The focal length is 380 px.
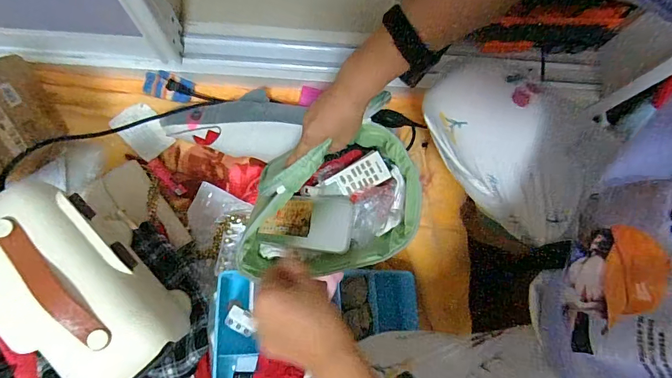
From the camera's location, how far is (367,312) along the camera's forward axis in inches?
24.27

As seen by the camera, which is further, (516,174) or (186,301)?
(186,301)

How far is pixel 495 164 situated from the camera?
444mm

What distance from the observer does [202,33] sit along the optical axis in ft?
2.339

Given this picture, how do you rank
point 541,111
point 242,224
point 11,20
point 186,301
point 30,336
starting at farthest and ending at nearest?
1. point 11,20
2. point 242,224
3. point 186,301
4. point 541,111
5. point 30,336

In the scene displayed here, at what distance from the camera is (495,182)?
45.5 centimetres

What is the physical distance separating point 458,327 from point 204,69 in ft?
2.083

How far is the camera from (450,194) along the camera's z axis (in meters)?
0.719

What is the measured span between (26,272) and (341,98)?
34.9 centimetres

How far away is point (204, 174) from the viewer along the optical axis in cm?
69.0

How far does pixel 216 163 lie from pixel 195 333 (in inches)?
11.61

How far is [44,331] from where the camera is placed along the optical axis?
0.348 metres

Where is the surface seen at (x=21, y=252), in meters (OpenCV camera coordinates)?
(-0.284, 0.057, 0.346)

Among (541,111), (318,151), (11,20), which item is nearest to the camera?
(541,111)

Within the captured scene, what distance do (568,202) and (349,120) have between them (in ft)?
0.886

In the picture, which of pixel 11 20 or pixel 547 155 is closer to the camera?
pixel 547 155

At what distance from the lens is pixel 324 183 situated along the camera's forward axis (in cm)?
57.9

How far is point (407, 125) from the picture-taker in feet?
2.491

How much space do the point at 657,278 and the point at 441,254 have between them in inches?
17.10

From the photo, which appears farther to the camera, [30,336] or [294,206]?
[294,206]

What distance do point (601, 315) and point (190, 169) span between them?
62.7 cm

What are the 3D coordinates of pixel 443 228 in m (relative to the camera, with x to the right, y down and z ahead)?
(0.193, 0.071, 0.689)

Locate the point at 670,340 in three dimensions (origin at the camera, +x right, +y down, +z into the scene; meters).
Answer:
(0.194, 0.088, 0.222)
